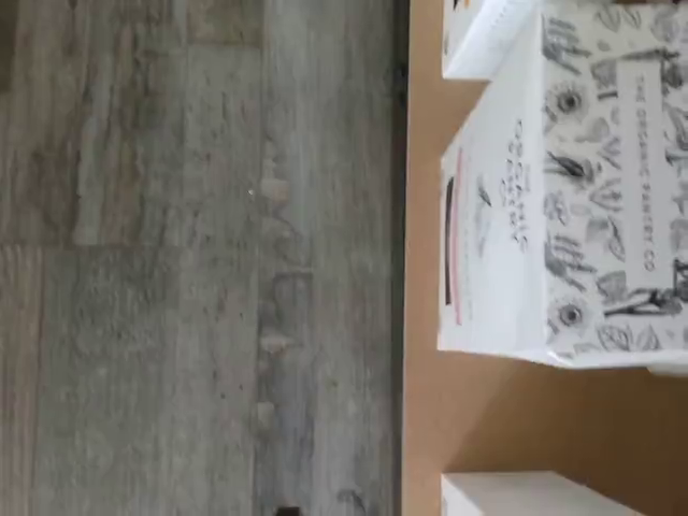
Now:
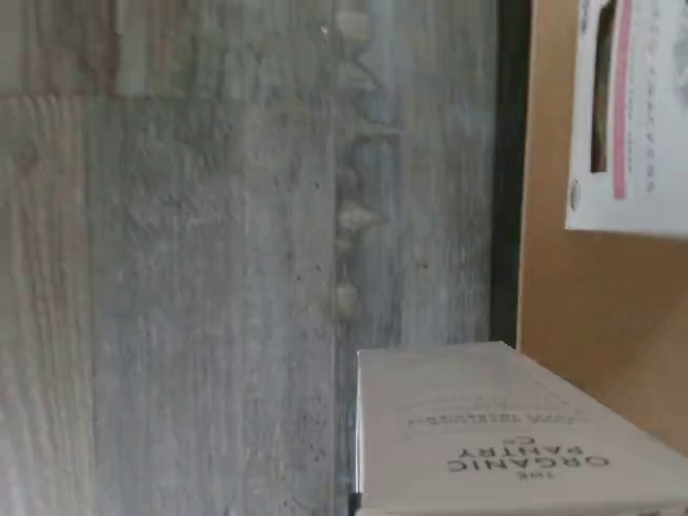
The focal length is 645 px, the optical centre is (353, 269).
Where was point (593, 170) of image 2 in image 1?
[446, 303]
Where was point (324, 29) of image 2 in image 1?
[250, 191]
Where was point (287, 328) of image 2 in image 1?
[211, 442]
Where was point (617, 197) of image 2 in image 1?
[457, 324]
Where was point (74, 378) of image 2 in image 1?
[15, 491]
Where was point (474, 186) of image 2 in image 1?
[376, 316]
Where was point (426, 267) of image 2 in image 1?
[336, 385]
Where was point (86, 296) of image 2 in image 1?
[32, 414]
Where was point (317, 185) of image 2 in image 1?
[241, 315]
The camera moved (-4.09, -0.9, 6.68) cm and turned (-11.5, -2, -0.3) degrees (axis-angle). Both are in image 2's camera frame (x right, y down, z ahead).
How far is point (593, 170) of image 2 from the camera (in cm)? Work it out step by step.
Same point in image 1: (446, 303)
Lens distortion: small
Corrected for the turn = (446, 303) rotated by (11.5, 2, 0.3) degrees = (470, 173)
Disparity in x = 470 - 593 = -123 px
Pixels from centre = 470 - 353 = 117 px
Depth = (focal length * move right - pixels from centre * move ahead) / disparity = (645 * (-4.09) - 117 * 6.68) / (-123) = (-2638.05 - 781.56) / (-123) = -3419.61 / (-123) = 27.8 cm
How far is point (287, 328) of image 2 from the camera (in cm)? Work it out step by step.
Same point in image 1: (211, 442)
Lens distortion: small
Corrected for the turn = (211, 442) rotated by (11.5, 2, 0.3) degrees = (238, 307)
Disparity in x = 238 - 287 = -49 px
Pixels from centre = 238 - 353 = -115 px
Depth = (focal length * move right - pixels from centre * move ahead) / disparity = (645 * (-4.09) - (-115) * 6.68) / (-49) = (-2638.05 - (-768.2)) / (-49) = -1869.85 / (-49) = 38.2 cm
